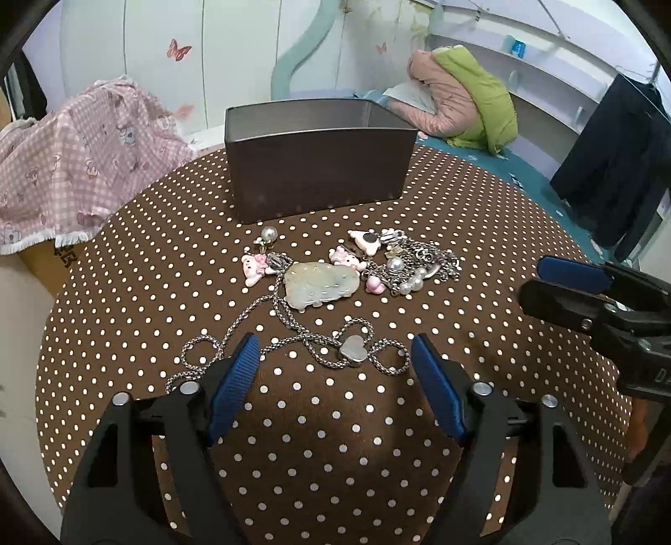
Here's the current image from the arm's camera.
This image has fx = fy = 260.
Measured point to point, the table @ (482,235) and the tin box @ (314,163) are 6.2 inches apart.
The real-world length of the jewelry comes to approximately 1.7 inches.
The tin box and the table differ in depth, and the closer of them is the tin box.
